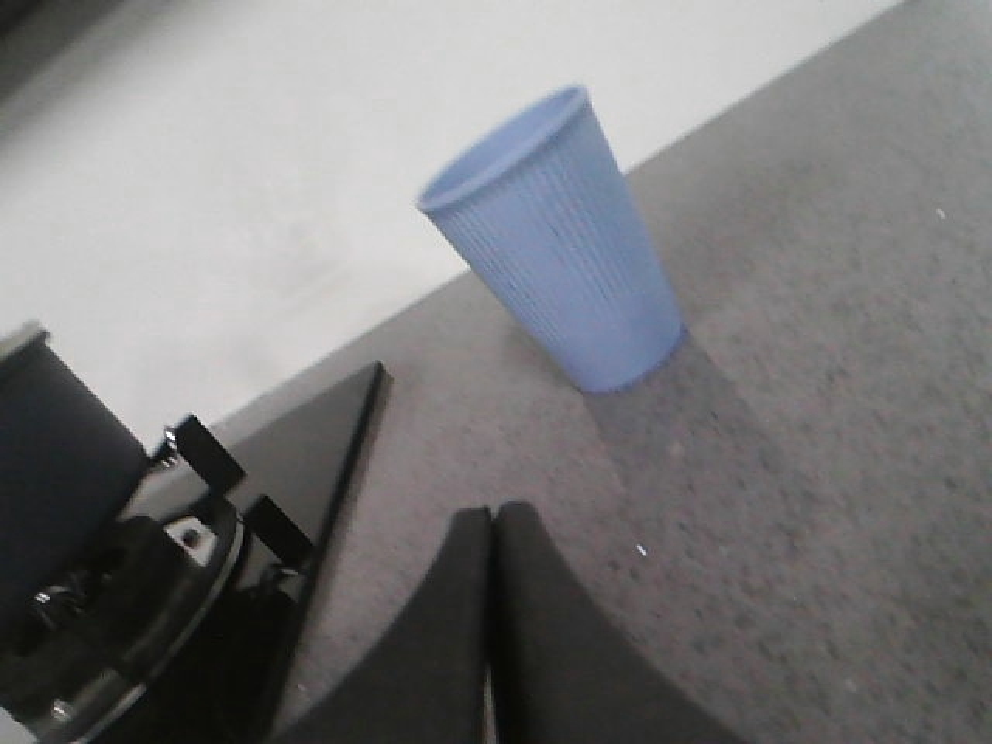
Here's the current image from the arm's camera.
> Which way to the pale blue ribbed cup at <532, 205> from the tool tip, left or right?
right
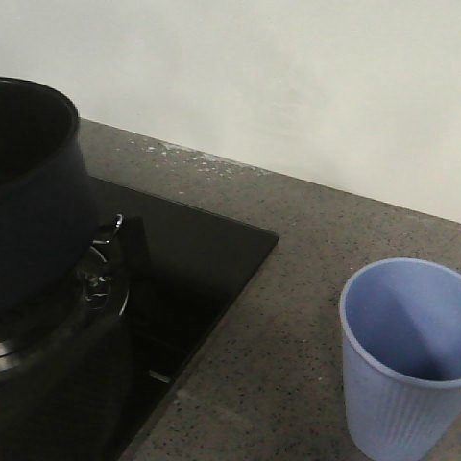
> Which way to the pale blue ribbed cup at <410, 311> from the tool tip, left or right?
right
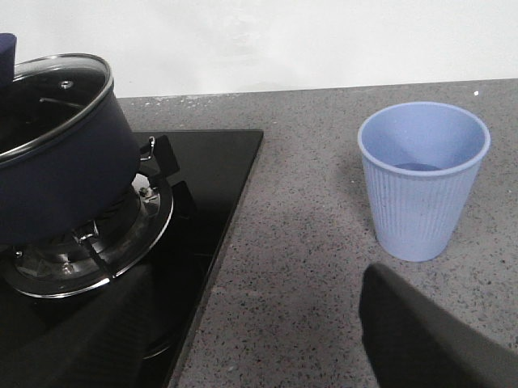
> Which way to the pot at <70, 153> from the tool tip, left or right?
left
